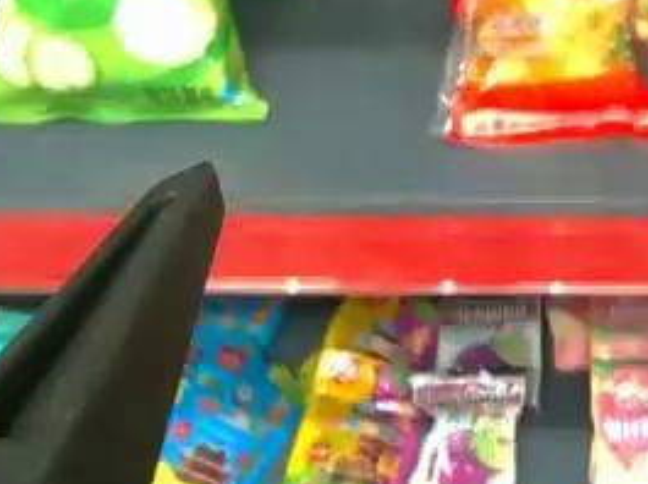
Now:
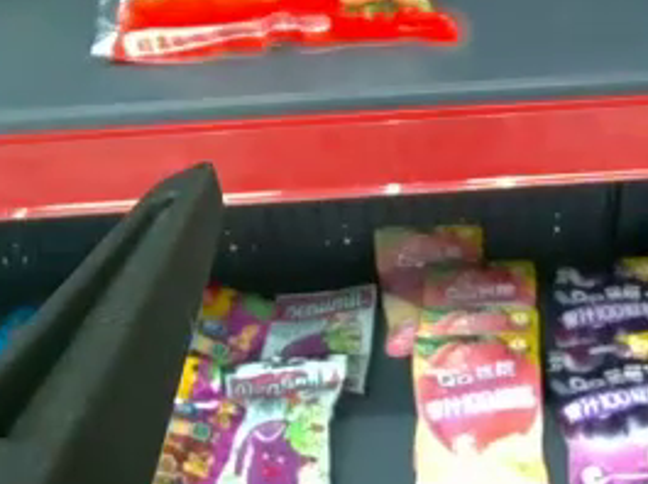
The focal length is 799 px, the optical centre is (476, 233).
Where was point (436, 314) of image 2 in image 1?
[605, 333]
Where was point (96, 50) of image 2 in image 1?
[434, 128]
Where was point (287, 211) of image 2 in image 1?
hidden
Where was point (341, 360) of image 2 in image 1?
[520, 375]
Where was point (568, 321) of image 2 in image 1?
out of view
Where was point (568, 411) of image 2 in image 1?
out of view
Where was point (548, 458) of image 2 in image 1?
out of view
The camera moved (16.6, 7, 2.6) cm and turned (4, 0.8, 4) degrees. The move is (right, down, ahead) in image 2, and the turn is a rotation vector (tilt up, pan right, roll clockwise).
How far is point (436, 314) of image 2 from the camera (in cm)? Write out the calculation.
In image 1: (605, 333)
Lens distortion: small
With the camera's turn undone = (605, 333) rotated by (-4, -0.8, -4) degrees = (604, 381)
Disparity in x = 604 − 436 = 168 px
Pixels from centre = 604 − 476 = 128 px
Depth = (focal length × move right − pixels from centre × move ahead) ÷ disparity = (799 × 16.6 − 128 × 2.6) ÷ 168 = (13263.4 − 332.8) ÷ 168 = 12930.6 ÷ 168 = 77.0 cm
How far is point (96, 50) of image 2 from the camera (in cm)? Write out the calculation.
In image 1: (434, 128)
Lens distortion: small
With the camera's turn undone = (434, 128) rotated by (-4, -0.8, -4) degrees = (418, 188)
Disparity in x = 418 − 96 = 322 px
Pixels from centre = 418 − 476 = -58 px
Depth = (focal length × move right − pixels from centre × move ahead) ÷ disparity = (799 × 16.6 − (-58) × 2.6) ÷ 322 = (13263.4 − (-150.8)) ÷ 322 = 13414.2 ÷ 322 = 41.7 cm
